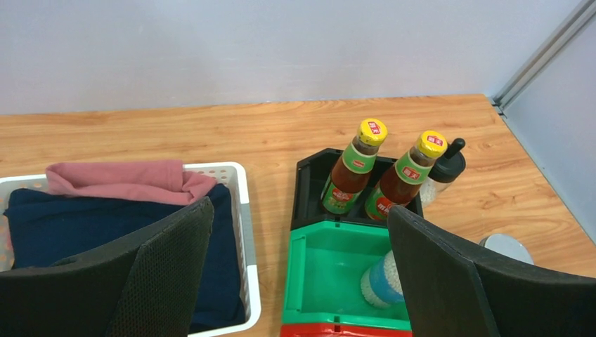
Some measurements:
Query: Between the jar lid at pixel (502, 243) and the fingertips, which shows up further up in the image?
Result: The fingertips.
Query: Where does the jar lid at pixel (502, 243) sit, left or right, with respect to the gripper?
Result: Right.
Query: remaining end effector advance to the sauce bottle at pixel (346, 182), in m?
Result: About 0.166m.
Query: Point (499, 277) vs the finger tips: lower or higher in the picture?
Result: Lower.
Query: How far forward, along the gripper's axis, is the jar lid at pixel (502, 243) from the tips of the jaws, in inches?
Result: About 2.9in.
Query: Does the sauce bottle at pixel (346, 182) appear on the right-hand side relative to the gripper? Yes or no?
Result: Yes.
